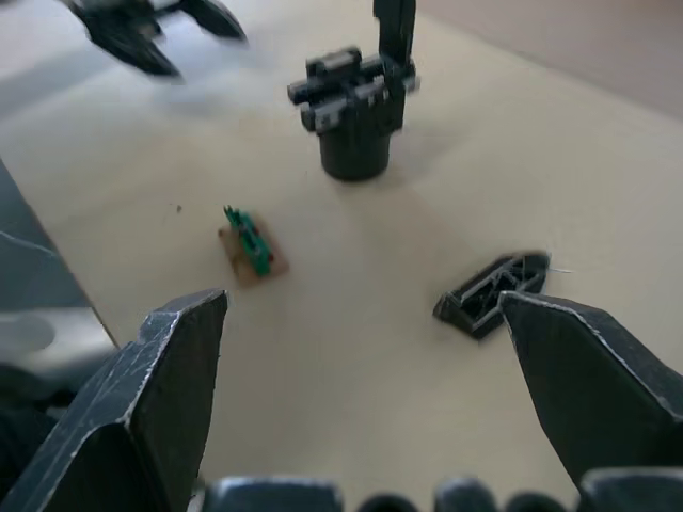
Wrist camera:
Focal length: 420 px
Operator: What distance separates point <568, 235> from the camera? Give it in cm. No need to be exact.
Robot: I'd estimate 25 cm.
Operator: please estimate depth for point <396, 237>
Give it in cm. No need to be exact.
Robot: 25 cm or so.
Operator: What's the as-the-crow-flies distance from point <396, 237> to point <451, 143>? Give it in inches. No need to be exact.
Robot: Straight line: 4 in.
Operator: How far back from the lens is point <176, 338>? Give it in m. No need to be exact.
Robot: Its depth is about 0.07 m.
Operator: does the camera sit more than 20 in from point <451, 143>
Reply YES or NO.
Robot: NO
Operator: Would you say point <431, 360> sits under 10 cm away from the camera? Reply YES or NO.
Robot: NO
